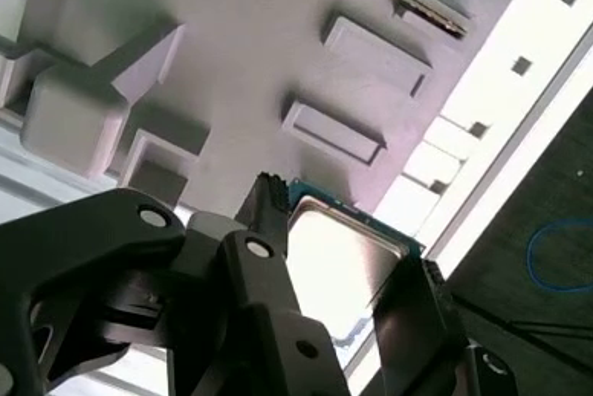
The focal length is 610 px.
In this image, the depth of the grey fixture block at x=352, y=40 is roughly 0.303 m.
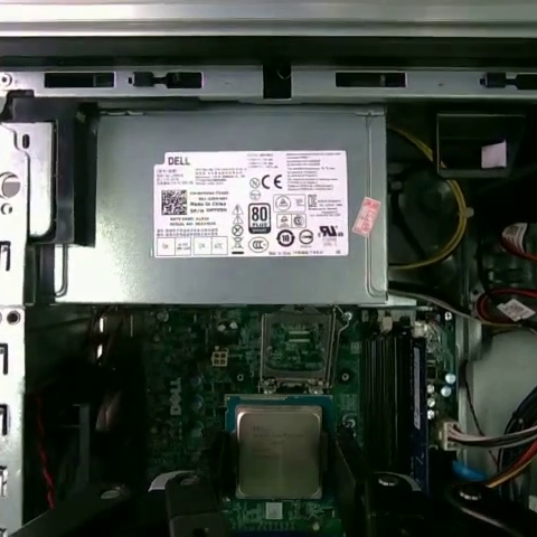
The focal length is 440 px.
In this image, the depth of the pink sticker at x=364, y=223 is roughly 0.178 m.
